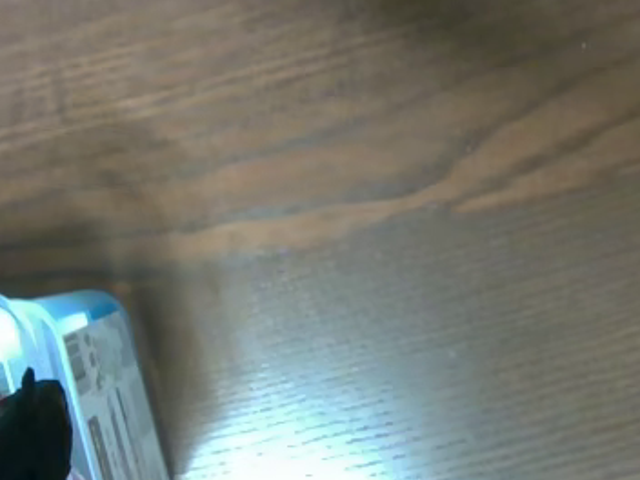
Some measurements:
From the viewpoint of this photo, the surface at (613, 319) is 26.0cm away.
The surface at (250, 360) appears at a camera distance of 27.9cm.
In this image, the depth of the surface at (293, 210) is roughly 27.4cm.
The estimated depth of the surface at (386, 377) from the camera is 27.2cm.
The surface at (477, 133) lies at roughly 26.3cm from the camera.
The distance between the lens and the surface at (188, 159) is 27.8cm.
